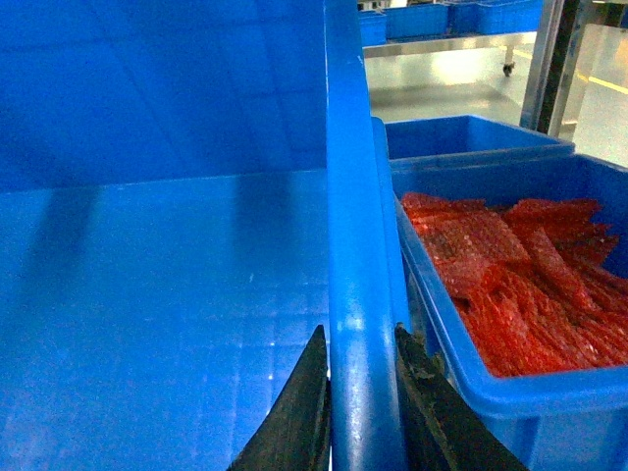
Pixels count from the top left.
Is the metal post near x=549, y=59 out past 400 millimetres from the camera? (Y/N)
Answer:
Y
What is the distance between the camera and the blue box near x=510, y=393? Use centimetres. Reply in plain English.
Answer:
The range from the camera to the blue box near x=510, y=393 is 23.5 centimetres.
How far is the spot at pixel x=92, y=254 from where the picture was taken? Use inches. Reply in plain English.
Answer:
The range from the camera to the spot at pixel x=92, y=254 is 11.9 inches.
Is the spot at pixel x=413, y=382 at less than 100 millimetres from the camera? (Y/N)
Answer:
Y
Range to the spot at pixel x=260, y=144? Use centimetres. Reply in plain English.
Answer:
The estimated depth of the spot at pixel x=260, y=144 from the camera is 29.8 centimetres.
